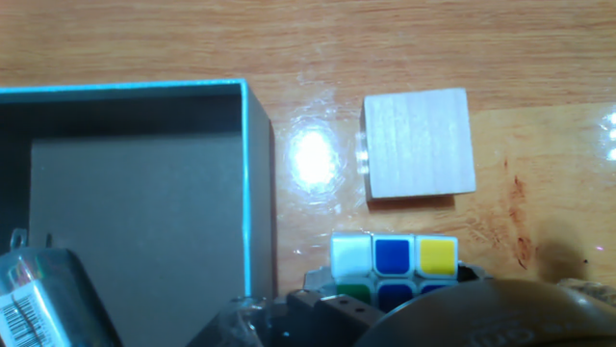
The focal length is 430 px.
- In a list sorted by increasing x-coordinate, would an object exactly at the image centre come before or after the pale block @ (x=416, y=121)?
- before
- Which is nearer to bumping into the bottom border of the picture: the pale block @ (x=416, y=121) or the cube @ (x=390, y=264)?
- the cube
